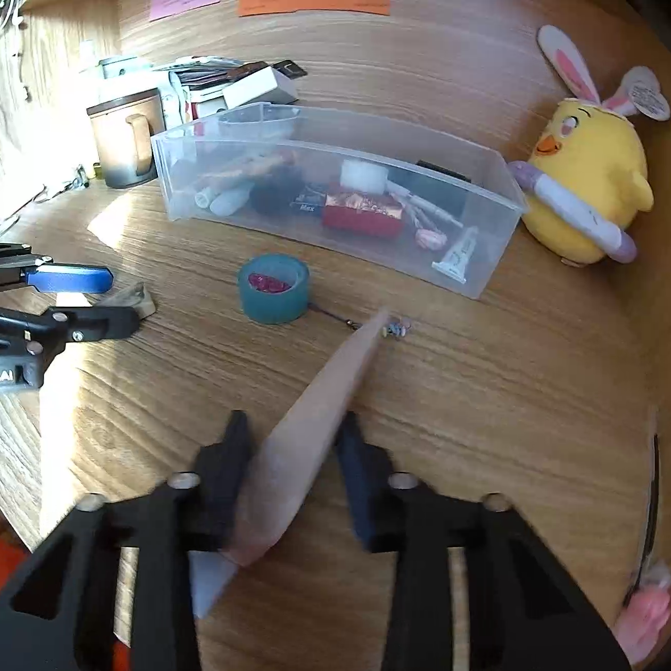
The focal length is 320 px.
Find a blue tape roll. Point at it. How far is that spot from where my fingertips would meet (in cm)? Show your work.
Where the fingertips would meet: at (292, 431), depth ≈ 12.9 cm
Blue tape roll: at (265, 308), depth ≈ 16.1 cm
Forward = object depth - fingertip depth = 16.1 - 12.9 = 3.2 cm
Right of the fingertips ≈ -1.3 cm
Down from the fingertips ≈ -5.4 cm
Total distance = √(forward² + right² + down²) = √(3.2² + (-1.3)² + (-5.4)²) = 6.4 cm
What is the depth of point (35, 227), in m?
0.28
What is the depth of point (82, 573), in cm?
4.2
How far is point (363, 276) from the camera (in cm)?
19.5
